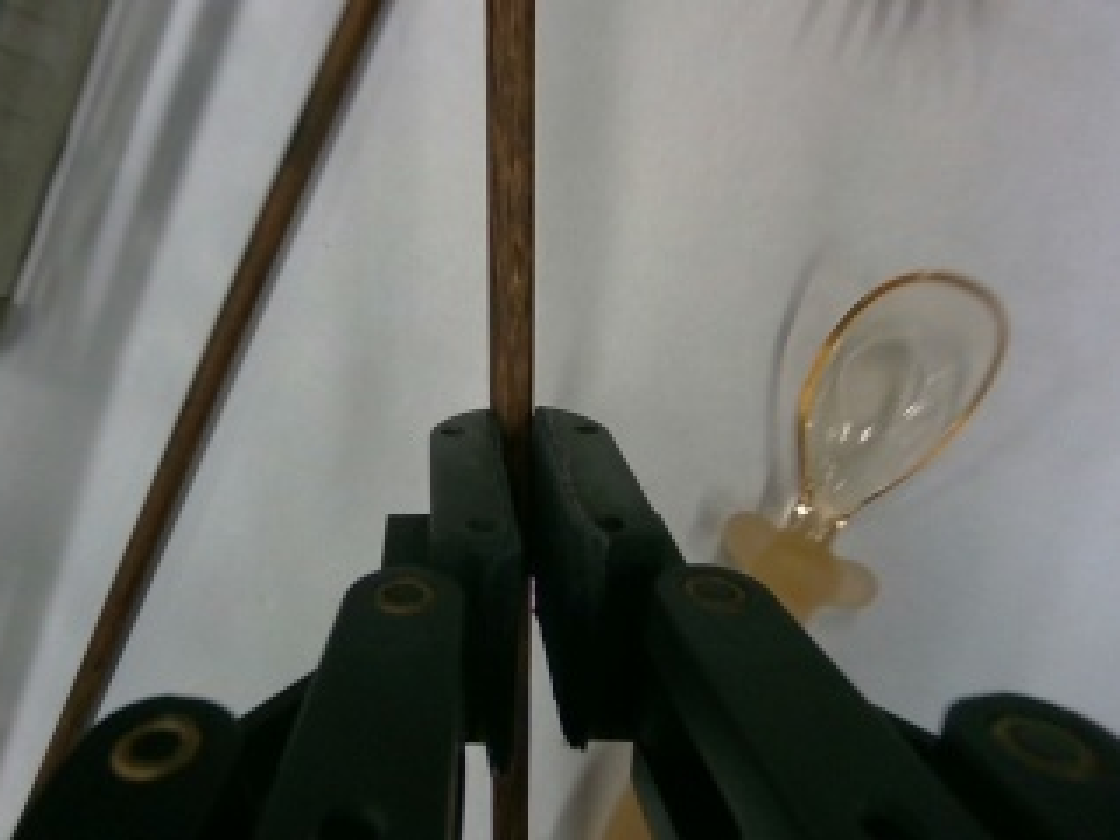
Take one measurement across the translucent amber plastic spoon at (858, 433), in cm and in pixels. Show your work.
True size ≈ 2.6 cm
Endpoints: (799, 401), (918, 467)
Size in pixels = √((918 − 799)² + (467 − 401)²) = 136 px
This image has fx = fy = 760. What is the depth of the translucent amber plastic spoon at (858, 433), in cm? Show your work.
Depth = focal length × true size / size in pixels = 760 × 2.6 / 136 = 14.5 cm
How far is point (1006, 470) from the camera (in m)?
0.14
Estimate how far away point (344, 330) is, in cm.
14.9
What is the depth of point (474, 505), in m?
0.08
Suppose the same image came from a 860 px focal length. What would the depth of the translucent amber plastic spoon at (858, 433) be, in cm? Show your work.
Depth = focal length × true size / size in pixels = 860 × 2.6 / 136 = 16.4 cm
